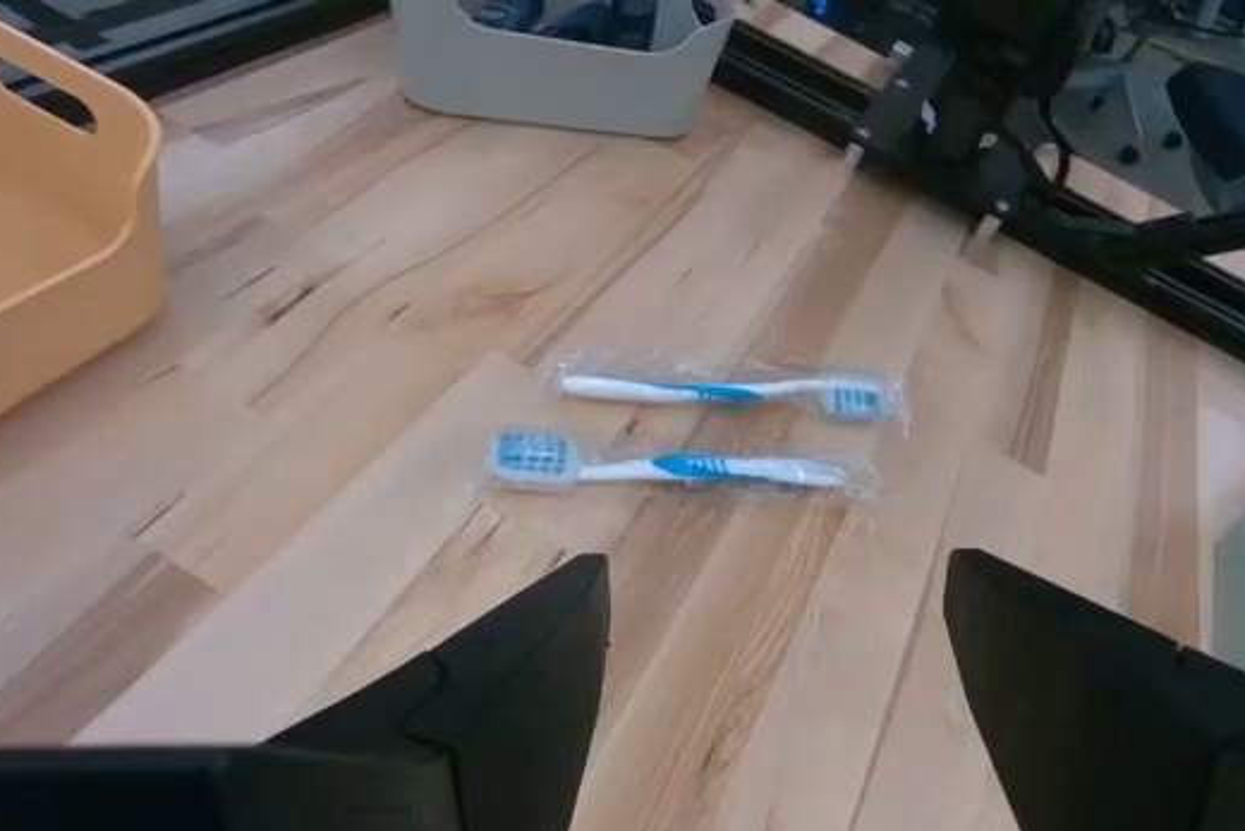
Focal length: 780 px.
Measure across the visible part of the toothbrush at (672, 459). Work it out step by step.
Actual size ~ 14.8 cm
Opposite edges: (489, 459), (820, 459)
Size in pixels = 820 - 489 = 331 px
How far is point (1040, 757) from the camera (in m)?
0.082
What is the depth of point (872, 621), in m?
0.319
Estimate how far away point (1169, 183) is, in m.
2.635
